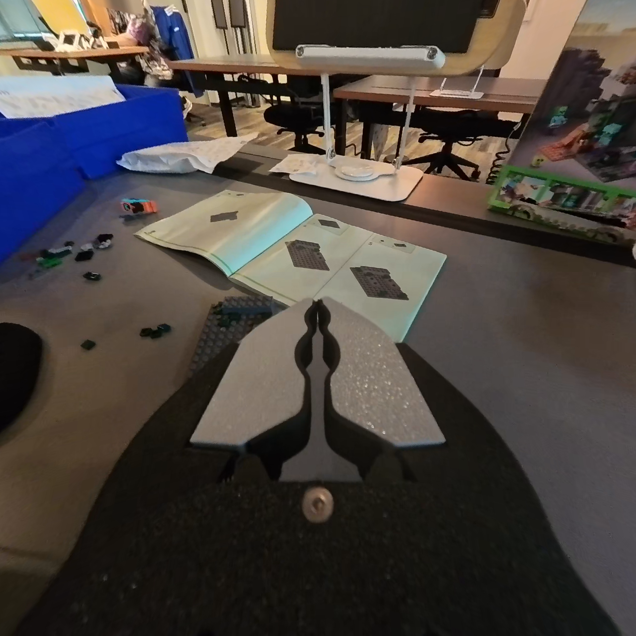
From the lens, the point at (227, 117) is about two hundred nineteen centimetres away.
Between the point at (289, 162) and the point at (307, 247), the more distant from the lens is the point at (289, 162).
From the camera, the point at (168, 72) is more distant than the point at (427, 349) by two hundred seventy-six centimetres.
